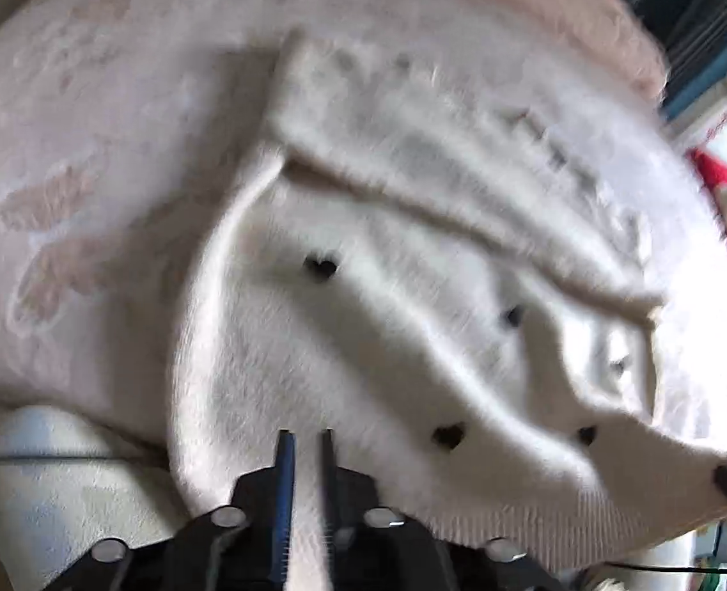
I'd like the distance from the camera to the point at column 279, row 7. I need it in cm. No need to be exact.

39

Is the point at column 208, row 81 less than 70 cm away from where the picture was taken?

Yes.

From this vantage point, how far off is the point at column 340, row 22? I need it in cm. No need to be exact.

42

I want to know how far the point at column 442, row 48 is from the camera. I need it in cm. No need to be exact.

49

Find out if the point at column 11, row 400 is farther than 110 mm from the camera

Yes.

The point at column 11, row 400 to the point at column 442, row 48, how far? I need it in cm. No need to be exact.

63

